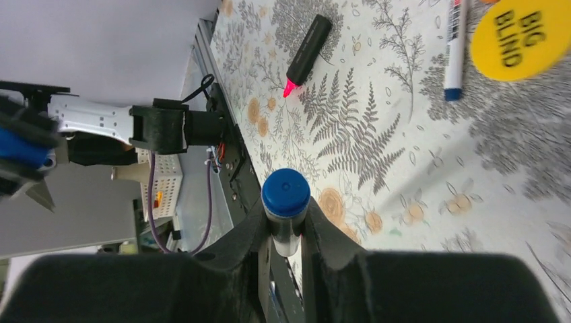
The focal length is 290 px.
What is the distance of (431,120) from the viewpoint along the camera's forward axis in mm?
211

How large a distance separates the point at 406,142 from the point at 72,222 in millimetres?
2394

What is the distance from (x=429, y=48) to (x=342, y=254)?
19.6cm

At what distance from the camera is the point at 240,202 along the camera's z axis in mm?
485

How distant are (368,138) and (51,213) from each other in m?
2.389

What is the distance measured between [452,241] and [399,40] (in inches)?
6.24

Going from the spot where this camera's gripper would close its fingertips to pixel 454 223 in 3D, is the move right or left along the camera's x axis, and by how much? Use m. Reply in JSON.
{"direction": "right", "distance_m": 0.115}

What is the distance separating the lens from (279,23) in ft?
1.255

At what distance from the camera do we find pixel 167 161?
2.701 ft

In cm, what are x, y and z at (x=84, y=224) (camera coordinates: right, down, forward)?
(-142.9, 41.8, 202.1)

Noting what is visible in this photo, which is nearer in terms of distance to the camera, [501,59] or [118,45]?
[501,59]

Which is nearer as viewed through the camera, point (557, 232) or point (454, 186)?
point (557, 232)

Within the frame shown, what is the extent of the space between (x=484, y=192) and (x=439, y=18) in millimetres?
125

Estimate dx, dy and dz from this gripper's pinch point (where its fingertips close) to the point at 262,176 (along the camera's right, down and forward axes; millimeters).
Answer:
(-36, -1, 279)

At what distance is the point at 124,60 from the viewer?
69.3 centimetres

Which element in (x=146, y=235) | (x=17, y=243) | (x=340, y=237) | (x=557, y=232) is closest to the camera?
(x=340, y=237)

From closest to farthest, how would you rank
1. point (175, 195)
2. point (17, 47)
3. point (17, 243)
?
point (17, 47), point (175, 195), point (17, 243)

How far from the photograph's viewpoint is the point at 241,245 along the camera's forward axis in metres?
0.083

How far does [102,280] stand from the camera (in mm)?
33

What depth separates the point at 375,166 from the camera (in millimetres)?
256

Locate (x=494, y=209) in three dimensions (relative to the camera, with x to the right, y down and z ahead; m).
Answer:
(0.128, 0.028, 0.178)

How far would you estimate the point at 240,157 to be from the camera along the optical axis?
478mm

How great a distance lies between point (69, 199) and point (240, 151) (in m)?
2.150

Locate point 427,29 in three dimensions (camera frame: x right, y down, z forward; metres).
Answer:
(0.102, -0.100, 0.213)

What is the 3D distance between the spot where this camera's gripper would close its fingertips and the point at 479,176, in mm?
129

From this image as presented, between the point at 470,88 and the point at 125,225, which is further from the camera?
the point at 125,225

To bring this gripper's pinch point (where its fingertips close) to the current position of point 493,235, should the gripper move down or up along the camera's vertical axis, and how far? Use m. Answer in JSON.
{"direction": "down", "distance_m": 0.025}
